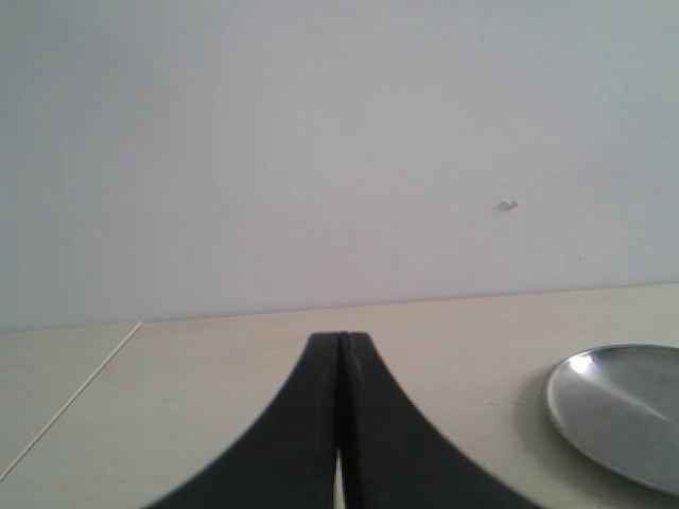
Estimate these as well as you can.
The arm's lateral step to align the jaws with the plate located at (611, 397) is 23.7 cm right.
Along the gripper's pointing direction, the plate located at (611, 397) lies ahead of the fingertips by 28.0 cm.
